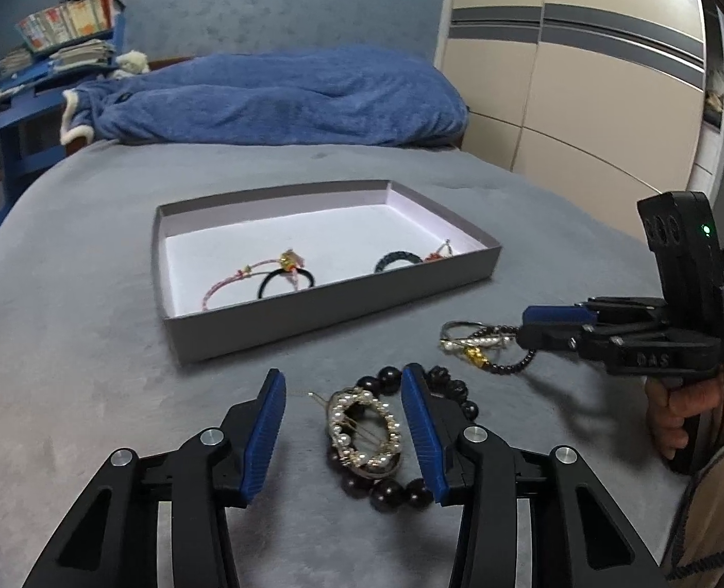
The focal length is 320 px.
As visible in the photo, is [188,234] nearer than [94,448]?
No

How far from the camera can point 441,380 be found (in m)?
0.175

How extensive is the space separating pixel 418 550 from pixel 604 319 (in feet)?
0.630

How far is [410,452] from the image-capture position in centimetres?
14.4

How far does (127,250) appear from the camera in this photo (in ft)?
0.827

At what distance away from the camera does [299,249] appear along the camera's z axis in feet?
0.953

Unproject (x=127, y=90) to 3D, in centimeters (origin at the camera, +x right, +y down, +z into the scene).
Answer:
(-82.0, -73.4, 72.1)

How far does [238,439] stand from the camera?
76 mm

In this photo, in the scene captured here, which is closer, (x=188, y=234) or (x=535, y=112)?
(x=188, y=234)

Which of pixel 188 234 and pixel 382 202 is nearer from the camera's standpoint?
pixel 188 234

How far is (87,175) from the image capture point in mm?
417

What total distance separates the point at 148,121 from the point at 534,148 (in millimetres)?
1620

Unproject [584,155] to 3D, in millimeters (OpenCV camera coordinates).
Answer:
(993, -612, 1056)

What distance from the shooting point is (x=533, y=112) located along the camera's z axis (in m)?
1.226

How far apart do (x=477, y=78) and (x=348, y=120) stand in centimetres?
115.9

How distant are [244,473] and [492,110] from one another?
191.7 centimetres

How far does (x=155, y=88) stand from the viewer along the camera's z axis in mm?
792
